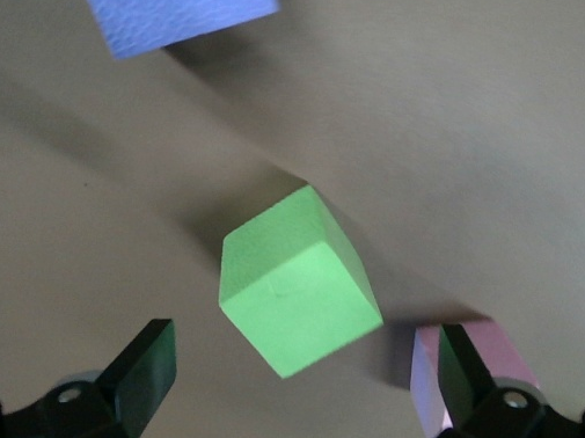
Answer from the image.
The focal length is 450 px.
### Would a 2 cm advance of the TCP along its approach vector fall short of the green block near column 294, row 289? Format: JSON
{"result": true}

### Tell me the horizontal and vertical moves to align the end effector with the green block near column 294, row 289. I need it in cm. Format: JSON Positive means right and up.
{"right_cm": -0.9, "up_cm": 0.5}

